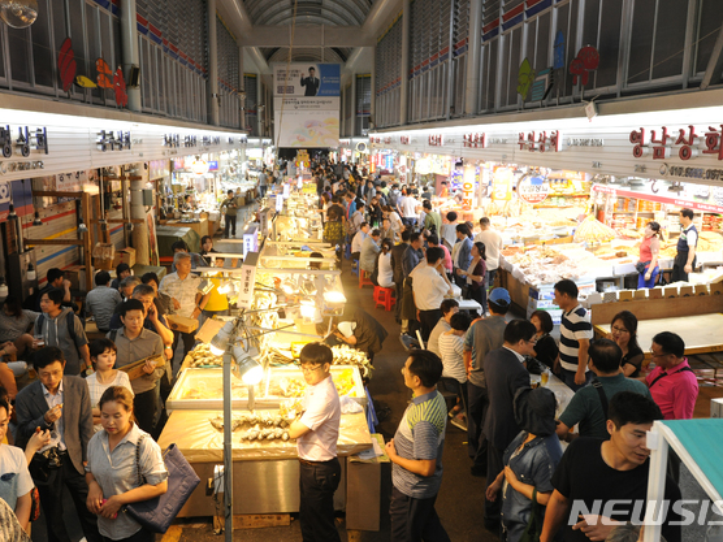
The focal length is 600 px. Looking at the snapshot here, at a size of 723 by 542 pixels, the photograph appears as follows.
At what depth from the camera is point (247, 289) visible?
152 inches

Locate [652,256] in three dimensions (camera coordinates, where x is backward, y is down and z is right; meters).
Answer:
(-9.84, -0.23, 4.68)

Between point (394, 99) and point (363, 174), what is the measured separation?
29.0 ft

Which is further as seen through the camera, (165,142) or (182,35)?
(182,35)

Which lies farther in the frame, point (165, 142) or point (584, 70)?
point (165, 142)

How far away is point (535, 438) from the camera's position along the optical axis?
3.66 meters

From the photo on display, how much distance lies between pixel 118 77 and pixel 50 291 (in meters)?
6.13

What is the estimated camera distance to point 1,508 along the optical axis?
9.68 ft

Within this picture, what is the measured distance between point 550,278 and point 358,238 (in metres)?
4.46

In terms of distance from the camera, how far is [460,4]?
590 inches

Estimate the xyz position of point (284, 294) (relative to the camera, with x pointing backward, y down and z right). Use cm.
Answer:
(-642, 25, -83)

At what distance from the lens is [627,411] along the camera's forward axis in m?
2.86

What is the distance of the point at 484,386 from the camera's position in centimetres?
570

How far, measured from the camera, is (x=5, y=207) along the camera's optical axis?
27.3ft

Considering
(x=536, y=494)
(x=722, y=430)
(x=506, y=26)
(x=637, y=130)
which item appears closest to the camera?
(x=722, y=430)

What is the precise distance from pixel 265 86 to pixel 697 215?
42.5m

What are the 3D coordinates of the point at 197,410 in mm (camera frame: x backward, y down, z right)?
(-5603, 1300, -1537)

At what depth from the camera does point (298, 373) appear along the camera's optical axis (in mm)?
6323

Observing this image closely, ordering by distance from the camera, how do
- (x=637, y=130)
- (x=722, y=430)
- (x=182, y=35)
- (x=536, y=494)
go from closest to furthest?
(x=722, y=430) < (x=536, y=494) < (x=637, y=130) < (x=182, y=35)

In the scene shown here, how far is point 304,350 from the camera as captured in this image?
13.8ft

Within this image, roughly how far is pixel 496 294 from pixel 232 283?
249cm

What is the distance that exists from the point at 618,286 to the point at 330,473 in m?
7.66

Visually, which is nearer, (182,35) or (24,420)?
(24,420)
